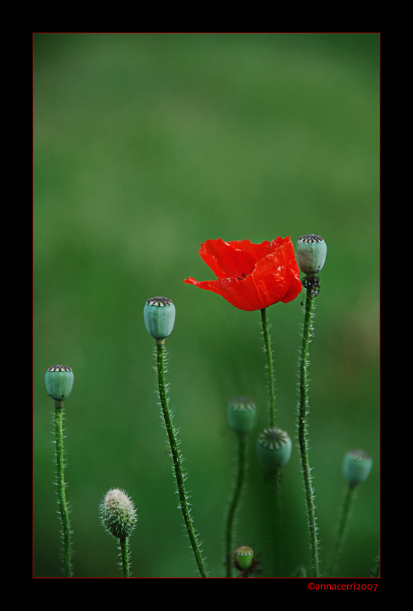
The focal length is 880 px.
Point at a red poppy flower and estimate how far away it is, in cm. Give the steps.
Pixel: (252, 271)
Edges: (185, 280), (298, 277)
Size in pixels = √((298 − 185)² + (280 − 277)²) = 113 px
Actual size ≈ 5.6 cm
Distance = focal length × actual size / size in pixels = 880 × 5.6 / 113 = 43.6 cm
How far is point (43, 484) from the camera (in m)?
0.630
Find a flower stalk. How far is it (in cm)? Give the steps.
Pixel: (176, 455)
Edges: (155, 341), (202, 576)
Size in pixels = √((202 − 155)² + (576 − 341)²) = 240 px
Actual size ≈ 11.2 cm
Distance = focal length × actual size / size in pixels = 880 × 11.2 / 240 = 41.1 cm
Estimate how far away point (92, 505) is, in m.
0.610
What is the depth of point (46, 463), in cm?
67.1
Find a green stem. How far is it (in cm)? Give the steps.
Pixel: (304, 432)
Edges: (308, 287), (314, 576)
Size in pixels = √((314 − 308)² + (576 − 287)²) = 289 px
Actual size ≈ 13.8 cm
Distance = focal length × actual size / size in pixels = 880 × 13.8 / 289 = 42.0 cm
